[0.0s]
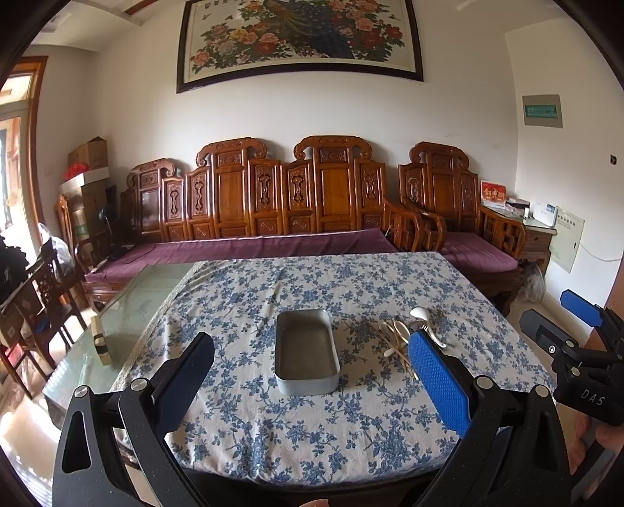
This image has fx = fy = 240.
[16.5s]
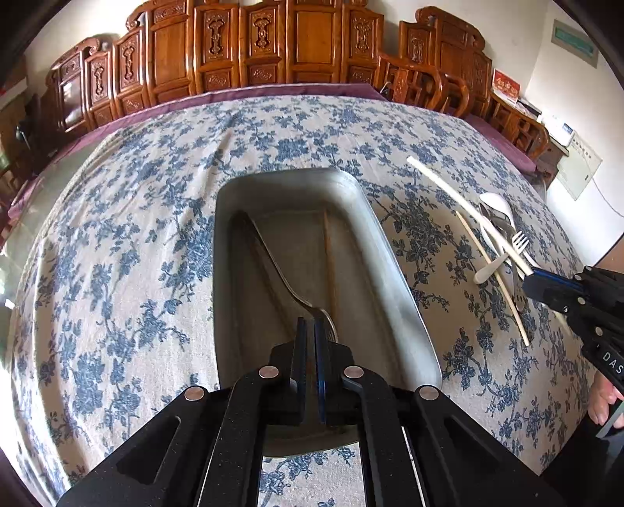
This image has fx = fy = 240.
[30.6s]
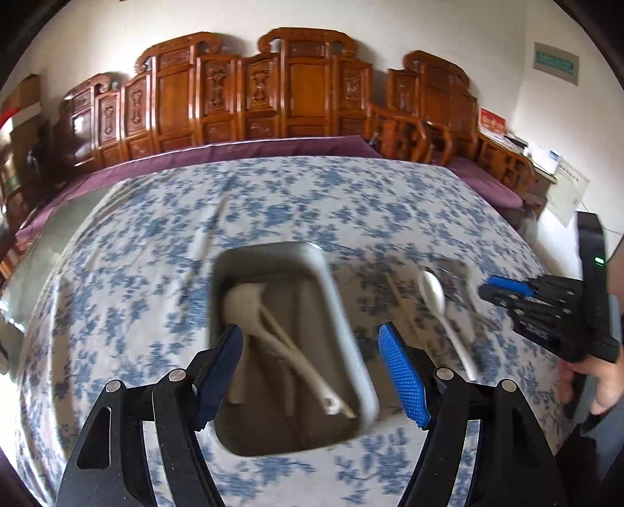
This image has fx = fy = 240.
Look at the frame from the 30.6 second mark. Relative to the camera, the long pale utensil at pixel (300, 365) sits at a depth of 0.21 m.
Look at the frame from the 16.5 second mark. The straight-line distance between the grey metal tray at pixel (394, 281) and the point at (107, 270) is 0.28 m.
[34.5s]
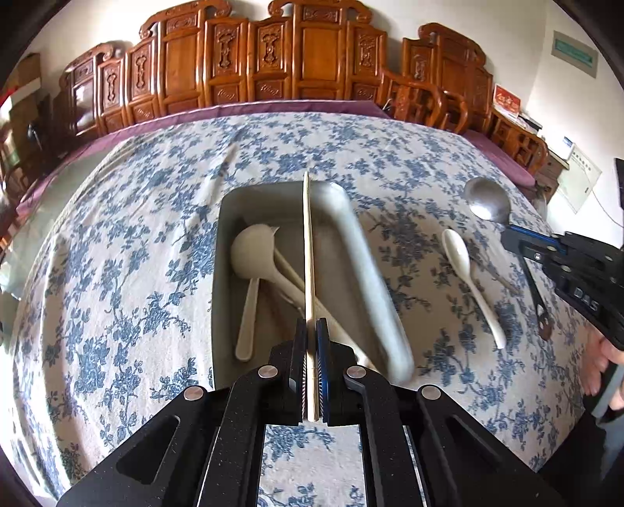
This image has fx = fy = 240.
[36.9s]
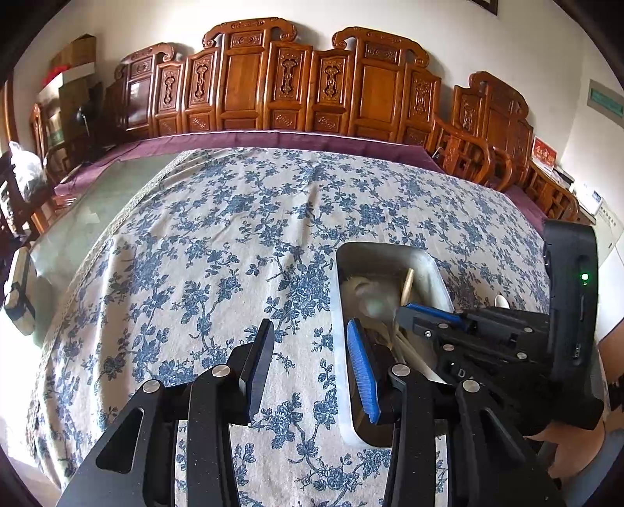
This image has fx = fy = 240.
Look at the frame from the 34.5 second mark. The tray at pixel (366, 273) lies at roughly 0.20 m from the camera.
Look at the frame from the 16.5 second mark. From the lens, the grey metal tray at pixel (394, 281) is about 0.16 m away.
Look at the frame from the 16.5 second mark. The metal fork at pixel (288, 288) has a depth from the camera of 0.20 m.
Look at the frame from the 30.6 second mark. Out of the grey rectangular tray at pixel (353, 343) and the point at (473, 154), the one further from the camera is the point at (473, 154).
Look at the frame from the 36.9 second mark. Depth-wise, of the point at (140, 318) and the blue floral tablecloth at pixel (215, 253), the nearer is the point at (140, 318).
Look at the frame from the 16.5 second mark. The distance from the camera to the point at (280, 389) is 0.07 m.
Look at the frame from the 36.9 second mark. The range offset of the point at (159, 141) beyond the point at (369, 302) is 0.71 m.
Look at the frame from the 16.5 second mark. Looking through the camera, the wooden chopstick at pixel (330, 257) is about 0.22 m away.
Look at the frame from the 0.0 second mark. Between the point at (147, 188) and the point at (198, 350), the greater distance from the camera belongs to the point at (147, 188).
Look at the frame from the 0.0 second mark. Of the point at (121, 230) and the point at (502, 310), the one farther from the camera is the point at (121, 230).
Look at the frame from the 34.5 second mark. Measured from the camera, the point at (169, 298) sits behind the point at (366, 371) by 0.13 m.
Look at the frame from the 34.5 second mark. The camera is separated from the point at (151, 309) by 0.19 m.
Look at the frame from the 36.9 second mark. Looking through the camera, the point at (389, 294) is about 0.28 m away.
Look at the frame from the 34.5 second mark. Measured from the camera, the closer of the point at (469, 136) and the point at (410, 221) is the point at (410, 221).
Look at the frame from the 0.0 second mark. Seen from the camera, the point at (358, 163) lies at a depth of 1.47 m.
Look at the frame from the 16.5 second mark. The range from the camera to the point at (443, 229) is 0.25 m.
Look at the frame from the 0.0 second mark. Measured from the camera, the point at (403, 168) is 1.48 m away.
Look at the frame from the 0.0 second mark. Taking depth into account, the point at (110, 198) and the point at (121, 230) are 0.32 m apart.
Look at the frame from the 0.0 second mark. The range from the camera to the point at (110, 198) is 1.45 m.
